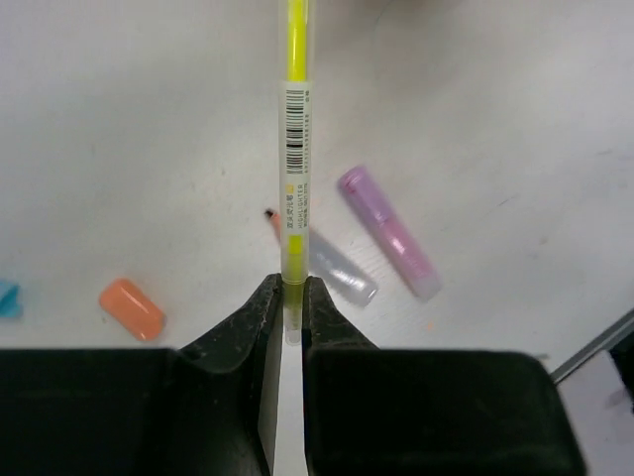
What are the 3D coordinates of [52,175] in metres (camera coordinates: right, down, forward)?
(-0.167, -0.043, 0.251)

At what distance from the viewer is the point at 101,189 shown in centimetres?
25.7

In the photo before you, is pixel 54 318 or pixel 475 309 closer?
pixel 54 318

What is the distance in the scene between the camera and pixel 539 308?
332mm

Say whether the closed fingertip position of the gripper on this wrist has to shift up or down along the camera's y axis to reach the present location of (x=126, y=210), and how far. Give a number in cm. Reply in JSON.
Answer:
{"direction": "up", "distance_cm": 3.8}

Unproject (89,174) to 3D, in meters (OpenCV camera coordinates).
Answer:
(-0.146, -0.045, 0.255)

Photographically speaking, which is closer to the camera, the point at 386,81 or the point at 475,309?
the point at 386,81

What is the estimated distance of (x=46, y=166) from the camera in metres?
0.25

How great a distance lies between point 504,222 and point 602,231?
10.2 cm

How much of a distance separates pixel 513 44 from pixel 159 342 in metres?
0.36

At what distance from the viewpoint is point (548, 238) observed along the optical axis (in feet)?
1.09

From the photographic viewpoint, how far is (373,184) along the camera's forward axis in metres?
0.28

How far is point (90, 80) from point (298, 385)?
10.05 inches

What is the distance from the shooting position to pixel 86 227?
25.6 centimetres

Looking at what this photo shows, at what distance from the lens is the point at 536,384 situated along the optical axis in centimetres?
3.2

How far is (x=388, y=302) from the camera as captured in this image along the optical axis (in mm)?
303

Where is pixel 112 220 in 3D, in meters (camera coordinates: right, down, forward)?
(-0.132, -0.014, 0.260)

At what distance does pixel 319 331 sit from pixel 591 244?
35.3cm

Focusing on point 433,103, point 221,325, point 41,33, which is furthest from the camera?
point 433,103

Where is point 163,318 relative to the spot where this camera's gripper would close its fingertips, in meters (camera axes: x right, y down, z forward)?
(-0.096, 0.037, 0.119)

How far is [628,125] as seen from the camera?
0.34 m

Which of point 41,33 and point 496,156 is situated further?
point 496,156

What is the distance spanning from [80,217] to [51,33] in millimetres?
119

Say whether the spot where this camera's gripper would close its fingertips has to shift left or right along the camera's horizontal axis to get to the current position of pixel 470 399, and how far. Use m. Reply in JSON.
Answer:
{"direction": "right", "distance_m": 0.019}

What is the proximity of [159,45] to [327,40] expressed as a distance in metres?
0.12

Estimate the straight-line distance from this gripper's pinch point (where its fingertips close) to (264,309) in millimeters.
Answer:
44

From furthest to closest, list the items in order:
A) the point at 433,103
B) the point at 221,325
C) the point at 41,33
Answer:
the point at 433,103 → the point at 41,33 → the point at 221,325
